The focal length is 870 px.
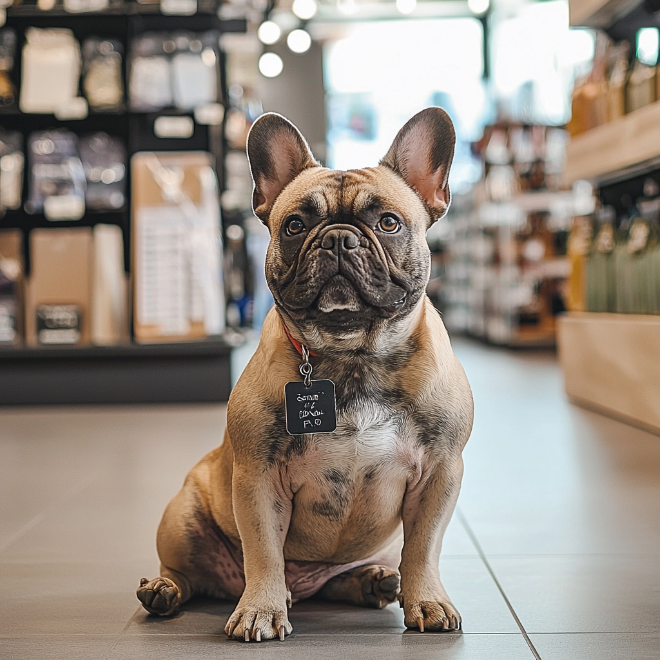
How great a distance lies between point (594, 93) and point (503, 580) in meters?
3.24

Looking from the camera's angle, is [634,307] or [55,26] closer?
[634,307]

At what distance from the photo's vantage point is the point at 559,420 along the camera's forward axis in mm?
4004

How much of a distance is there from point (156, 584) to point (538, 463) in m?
1.84

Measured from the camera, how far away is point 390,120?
1323 cm

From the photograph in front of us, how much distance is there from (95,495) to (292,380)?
1485mm

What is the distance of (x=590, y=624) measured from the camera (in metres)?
1.59

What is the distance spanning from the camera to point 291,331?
1.51 meters

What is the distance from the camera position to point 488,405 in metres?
4.69

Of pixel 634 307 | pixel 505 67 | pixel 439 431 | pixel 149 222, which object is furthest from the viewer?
pixel 505 67

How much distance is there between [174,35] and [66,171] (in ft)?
3.33

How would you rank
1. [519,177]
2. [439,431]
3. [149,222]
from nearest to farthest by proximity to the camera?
[439,431] < [149,222] < [519,177]

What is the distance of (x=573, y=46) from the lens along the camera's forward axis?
31.4 feet

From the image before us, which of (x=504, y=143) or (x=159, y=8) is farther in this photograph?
(x=504, y=143)

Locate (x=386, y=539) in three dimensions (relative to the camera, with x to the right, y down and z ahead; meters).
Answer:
(0.11, 0.39, 1.64)

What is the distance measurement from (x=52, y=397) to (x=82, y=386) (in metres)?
0.18

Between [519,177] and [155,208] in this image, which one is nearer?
[155,208]

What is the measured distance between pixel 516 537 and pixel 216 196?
10.5ft

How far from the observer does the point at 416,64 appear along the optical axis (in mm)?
12875

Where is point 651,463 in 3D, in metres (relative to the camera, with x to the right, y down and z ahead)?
(1.11, 0.46, 3.00)

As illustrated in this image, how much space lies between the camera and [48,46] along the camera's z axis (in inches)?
197

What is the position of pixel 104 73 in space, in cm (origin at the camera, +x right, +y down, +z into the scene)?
(-131, -148, 503)

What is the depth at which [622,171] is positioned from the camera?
4090mm
